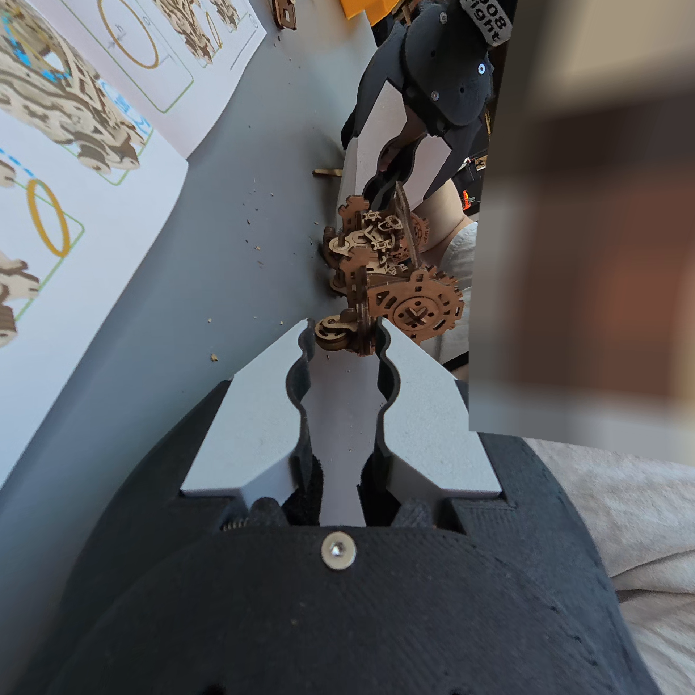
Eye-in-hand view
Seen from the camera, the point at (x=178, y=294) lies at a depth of 0.104 meters.
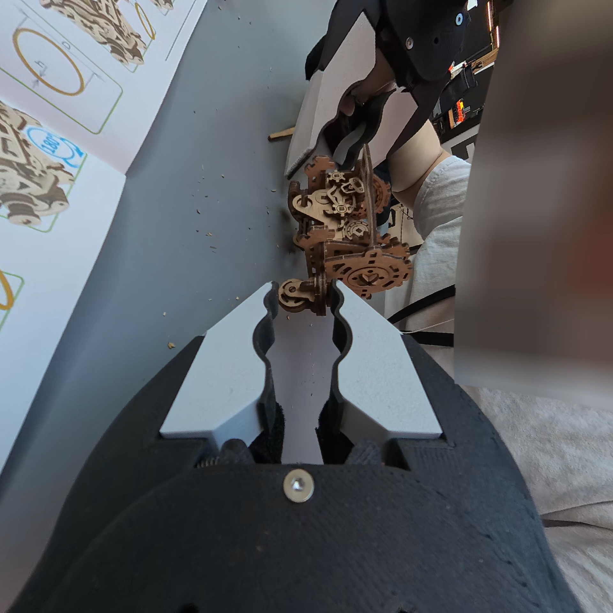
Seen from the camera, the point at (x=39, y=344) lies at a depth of 0.078 meters.
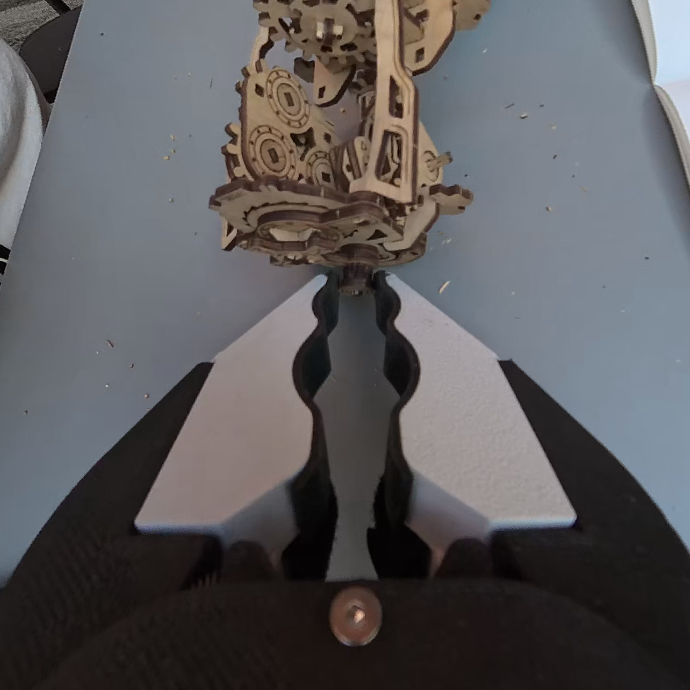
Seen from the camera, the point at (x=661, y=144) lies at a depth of 0.141 meters.
